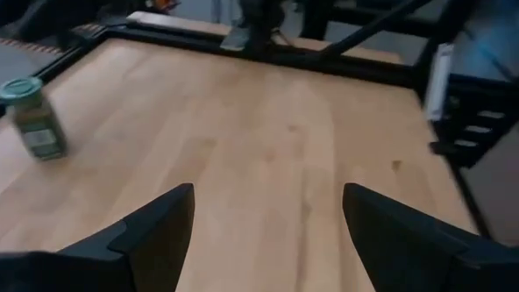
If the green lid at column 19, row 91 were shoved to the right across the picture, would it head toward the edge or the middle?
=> the middle
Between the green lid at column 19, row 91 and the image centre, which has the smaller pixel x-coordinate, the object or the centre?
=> the object
